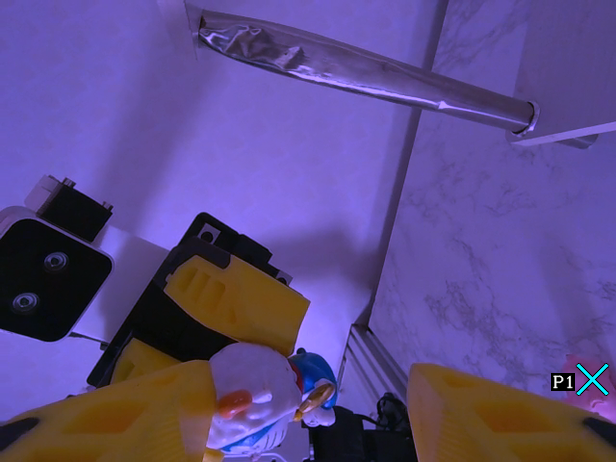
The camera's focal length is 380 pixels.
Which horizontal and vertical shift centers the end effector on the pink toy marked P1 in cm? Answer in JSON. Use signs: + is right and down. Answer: {"right_cm": 20.3, "down_cm": 13.6}
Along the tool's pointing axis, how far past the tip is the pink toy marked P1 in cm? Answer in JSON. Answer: {"value_cm": 13.4}
